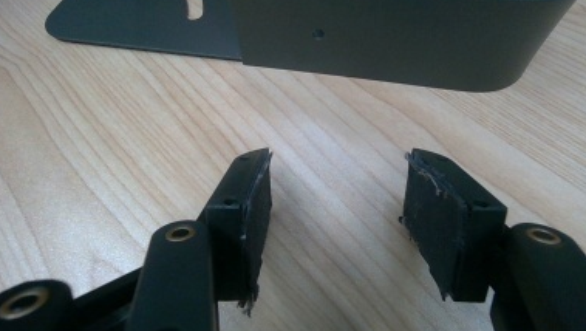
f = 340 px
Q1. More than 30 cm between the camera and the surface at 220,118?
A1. No.

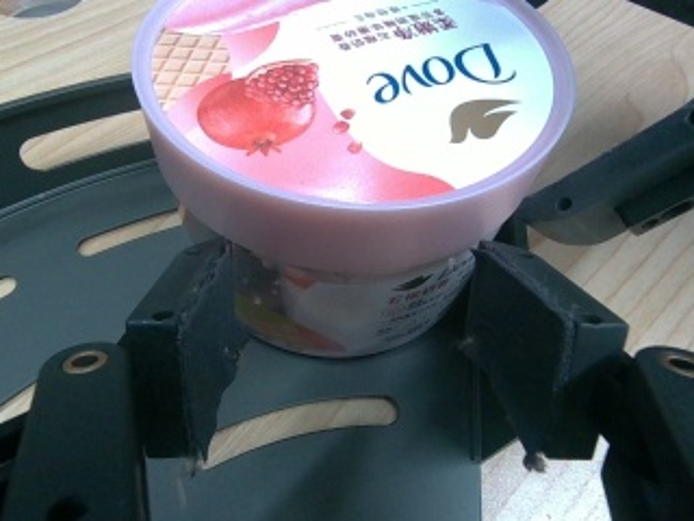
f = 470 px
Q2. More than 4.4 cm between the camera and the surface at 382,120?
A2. Yes.

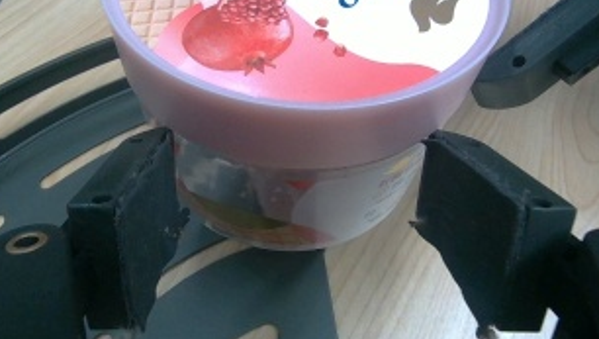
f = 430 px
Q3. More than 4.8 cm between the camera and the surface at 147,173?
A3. Yes.

